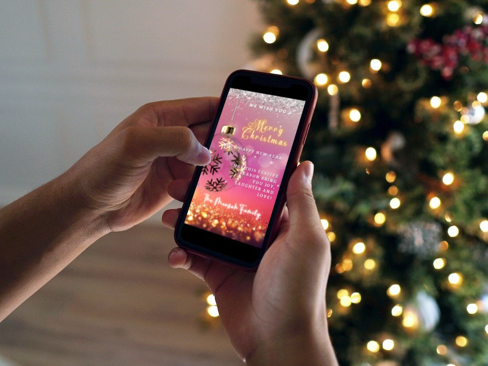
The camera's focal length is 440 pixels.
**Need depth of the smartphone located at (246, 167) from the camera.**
Looks like 12.7 inches.

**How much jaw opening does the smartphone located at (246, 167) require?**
It's about 2.6 inches across.

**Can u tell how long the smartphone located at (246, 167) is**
Probably 5.5 inches.

